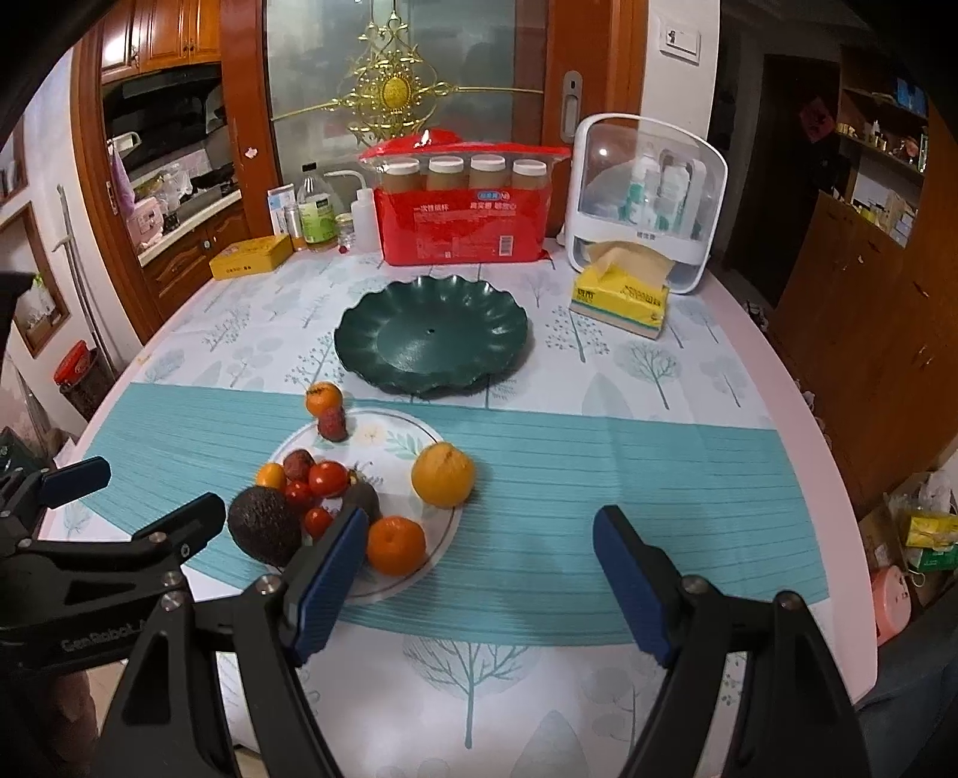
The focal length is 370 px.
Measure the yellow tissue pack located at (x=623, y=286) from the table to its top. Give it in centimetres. 9.9 centimetres.
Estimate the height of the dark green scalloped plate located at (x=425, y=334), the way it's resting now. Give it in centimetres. 2.0 centimetres.
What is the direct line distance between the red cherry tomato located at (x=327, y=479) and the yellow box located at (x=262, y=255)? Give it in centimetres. 57.5 centimetres.
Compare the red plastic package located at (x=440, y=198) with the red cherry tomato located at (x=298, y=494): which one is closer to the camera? The red cherry tomato.
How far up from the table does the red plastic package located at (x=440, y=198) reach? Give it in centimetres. 21.5 centimetres.
